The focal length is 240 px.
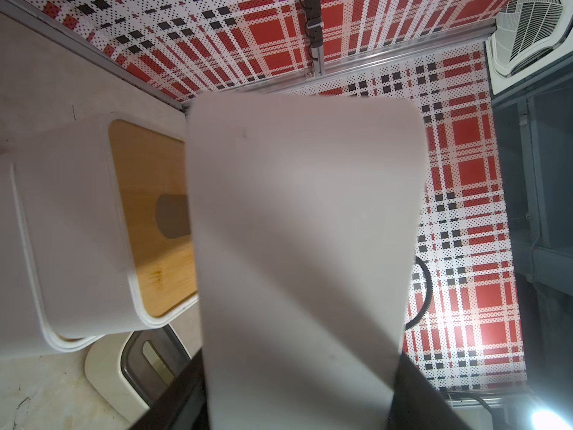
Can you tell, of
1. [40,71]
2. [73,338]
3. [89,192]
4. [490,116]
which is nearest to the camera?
[89,192]

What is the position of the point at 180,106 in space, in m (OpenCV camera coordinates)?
(-0.339, -0.325, 0.788)

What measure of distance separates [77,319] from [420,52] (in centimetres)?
89.2

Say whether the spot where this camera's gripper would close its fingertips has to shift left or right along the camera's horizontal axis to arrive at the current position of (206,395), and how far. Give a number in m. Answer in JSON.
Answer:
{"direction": "left", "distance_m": 0.030}

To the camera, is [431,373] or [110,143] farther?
[431,373]

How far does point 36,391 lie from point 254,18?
0.695 metres

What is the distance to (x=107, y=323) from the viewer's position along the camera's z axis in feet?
0.436

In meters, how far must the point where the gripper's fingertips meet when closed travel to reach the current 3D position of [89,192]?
0.124

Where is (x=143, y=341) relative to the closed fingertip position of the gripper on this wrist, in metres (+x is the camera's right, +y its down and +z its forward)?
(-0.250, 0.155, 0.334)

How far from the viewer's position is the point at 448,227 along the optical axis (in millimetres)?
710

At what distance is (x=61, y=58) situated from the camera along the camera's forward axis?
1.425 ft

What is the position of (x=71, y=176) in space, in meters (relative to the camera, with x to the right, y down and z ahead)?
(-0.109, -0.018, 0.127)

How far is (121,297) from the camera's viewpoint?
12.6 cm

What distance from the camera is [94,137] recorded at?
12.6 cm

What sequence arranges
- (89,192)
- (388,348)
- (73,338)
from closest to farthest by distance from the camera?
1. (388,348)
2. (89,192)
3. (73,338)

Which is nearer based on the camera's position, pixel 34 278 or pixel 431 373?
pixel 34 278

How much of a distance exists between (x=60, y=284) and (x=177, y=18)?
1.844 feet

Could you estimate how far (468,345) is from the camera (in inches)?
28.53

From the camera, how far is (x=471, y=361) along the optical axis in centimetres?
72.7

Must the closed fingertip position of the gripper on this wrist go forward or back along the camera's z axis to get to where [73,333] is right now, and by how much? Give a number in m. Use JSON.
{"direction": "forward", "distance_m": 0.047}

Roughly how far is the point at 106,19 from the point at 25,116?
252 millimetres

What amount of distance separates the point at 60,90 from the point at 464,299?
1068mm

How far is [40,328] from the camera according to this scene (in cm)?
13.6

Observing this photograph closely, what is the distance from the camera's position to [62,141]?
0.420ft

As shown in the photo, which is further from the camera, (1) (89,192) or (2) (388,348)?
(1) (89,192)

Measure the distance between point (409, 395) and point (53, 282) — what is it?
171mm

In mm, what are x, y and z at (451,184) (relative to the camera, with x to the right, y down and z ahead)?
(495, -87, 700)
